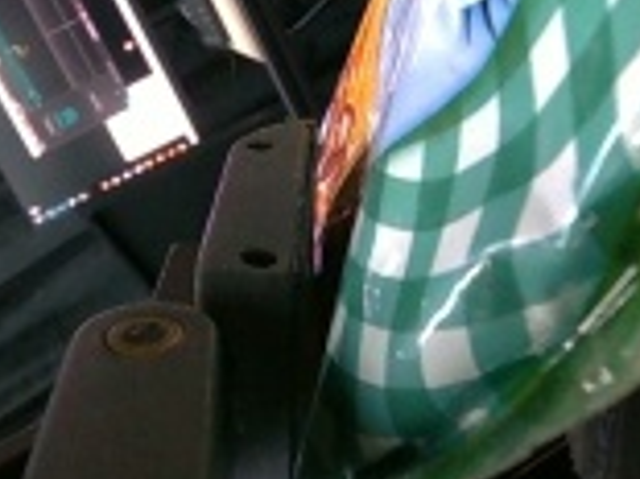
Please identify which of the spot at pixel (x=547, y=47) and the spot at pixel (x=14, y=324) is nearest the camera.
spot at pixel (x=547, y=47)

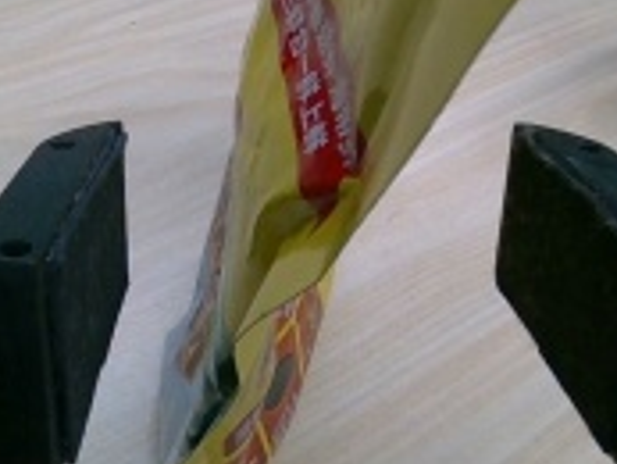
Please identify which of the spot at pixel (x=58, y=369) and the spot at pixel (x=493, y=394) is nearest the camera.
spot at pixel (x=58, y=369)

